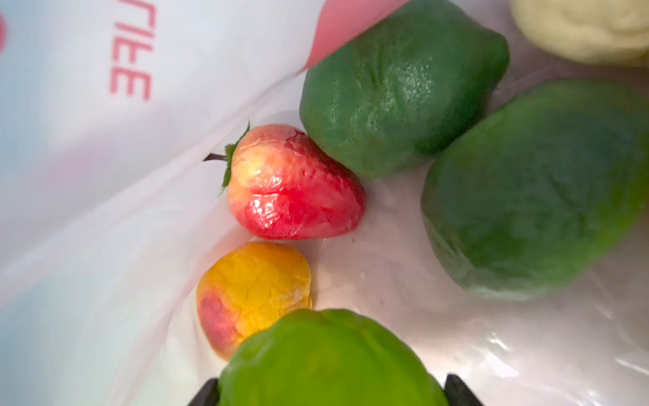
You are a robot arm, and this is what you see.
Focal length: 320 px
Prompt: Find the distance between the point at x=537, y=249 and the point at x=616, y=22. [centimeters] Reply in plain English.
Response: They're about 6.1 centimetres apart.

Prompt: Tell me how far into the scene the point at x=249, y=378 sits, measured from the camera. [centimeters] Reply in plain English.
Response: Roughly 7.8 centimetres from the viewpoint.

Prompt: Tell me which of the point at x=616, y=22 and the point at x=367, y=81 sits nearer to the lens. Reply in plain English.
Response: The point at x=616, y=22 is closer.

